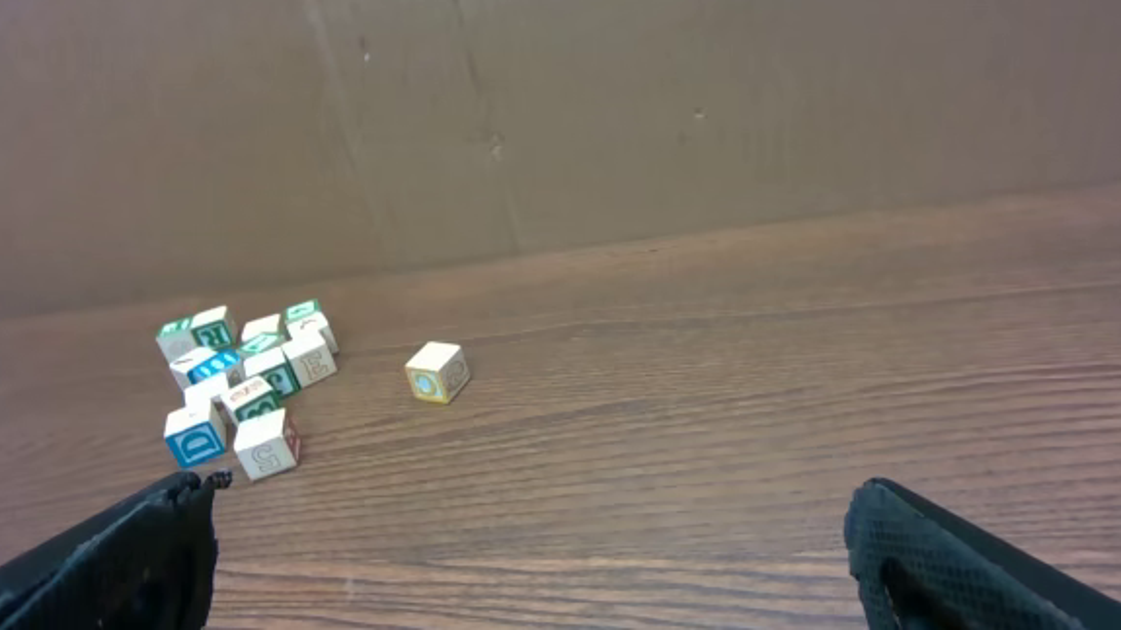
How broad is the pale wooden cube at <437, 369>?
1.9in
